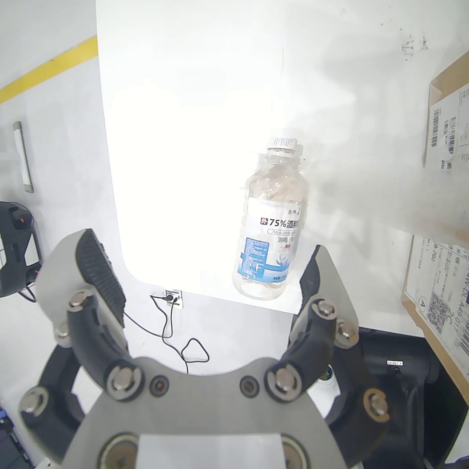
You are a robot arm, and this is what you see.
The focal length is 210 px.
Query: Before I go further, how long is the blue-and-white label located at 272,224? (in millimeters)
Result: 88
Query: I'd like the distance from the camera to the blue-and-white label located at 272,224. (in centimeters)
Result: 21.9
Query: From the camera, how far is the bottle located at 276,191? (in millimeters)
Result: 212
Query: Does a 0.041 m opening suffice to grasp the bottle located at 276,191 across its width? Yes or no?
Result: No.
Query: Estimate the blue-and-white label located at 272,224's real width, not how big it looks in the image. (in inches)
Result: 2.1
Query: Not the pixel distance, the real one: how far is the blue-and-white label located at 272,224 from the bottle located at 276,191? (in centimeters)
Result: 3.3
